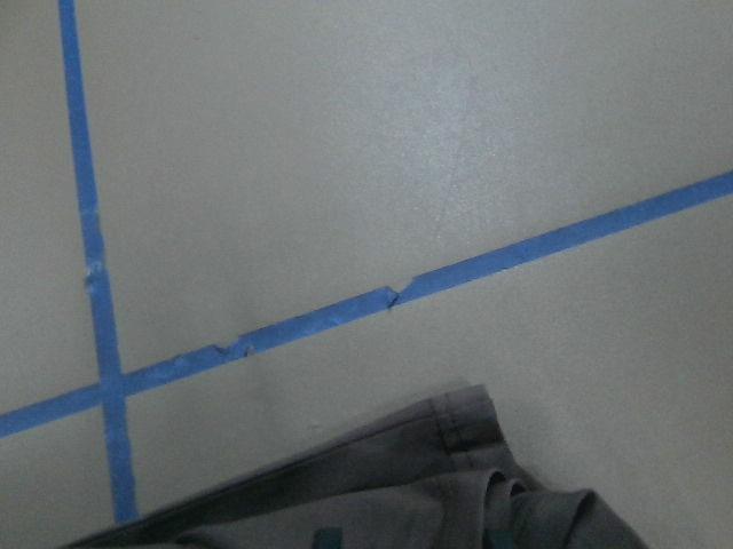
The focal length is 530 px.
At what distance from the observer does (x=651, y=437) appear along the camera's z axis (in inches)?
7.71

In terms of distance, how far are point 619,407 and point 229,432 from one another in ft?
0.499

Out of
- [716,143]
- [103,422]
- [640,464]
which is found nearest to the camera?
[640,464]

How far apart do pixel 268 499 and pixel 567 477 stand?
0.365ft

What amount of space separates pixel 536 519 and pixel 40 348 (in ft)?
0.712

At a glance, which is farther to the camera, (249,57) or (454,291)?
(249,57)

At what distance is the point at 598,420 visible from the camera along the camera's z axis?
200 mm

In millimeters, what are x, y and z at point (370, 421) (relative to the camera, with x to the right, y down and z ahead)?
(1, 59, 208)

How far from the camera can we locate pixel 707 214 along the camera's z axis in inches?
8.97

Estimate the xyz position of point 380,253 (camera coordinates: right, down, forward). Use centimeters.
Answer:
(0.6, -0.9, 23.7)

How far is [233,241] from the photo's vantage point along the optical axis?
24.8 centimetres

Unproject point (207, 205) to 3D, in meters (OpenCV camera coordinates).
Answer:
(-0.078, -0.033, 0.257)

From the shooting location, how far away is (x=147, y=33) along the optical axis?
31.0 cm

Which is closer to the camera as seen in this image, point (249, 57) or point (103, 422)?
point (103, 422)

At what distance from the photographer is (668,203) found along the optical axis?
23.2cm

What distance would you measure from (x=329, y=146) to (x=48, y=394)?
0.554 feet

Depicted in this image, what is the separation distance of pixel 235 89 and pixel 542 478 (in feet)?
0.784

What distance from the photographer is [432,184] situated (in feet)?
0.815

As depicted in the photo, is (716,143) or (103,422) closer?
(103,422)

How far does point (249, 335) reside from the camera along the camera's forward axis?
229 mm

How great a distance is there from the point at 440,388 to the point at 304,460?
0.197ft

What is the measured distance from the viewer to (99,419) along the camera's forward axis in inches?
8.71

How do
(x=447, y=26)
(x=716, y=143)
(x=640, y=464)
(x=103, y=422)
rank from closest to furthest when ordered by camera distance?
(x=640, y=464) → (x=103, y=422) → (x=716, y=143) → (x=447, y=26)
